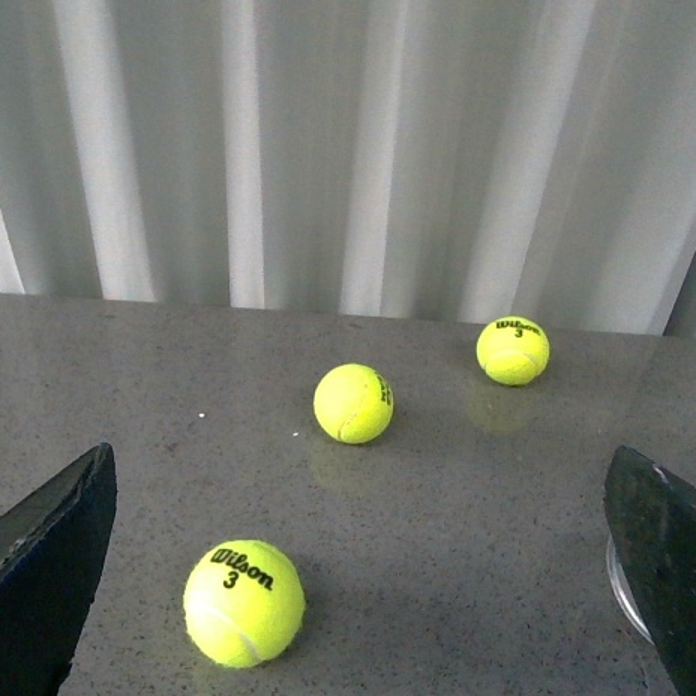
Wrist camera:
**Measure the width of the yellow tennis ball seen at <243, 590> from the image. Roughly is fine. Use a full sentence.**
The real-world width of the yellow tennis ball seen at <243, 590> is close to 7 cm.

